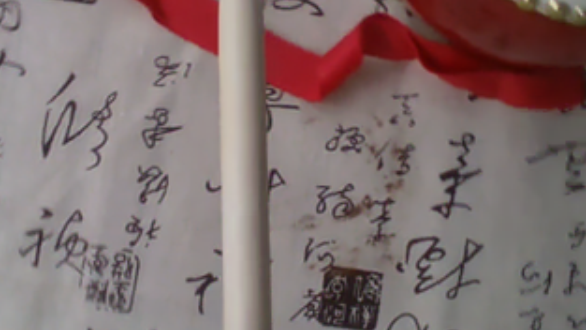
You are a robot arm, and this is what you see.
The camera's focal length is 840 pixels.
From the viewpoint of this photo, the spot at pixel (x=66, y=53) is 42.6 cm away.
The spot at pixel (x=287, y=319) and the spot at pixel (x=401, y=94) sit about 12.9 cm from each other.
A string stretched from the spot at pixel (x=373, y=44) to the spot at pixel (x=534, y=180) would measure 10.9 cm.
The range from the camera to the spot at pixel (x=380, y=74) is 43.6 cm.
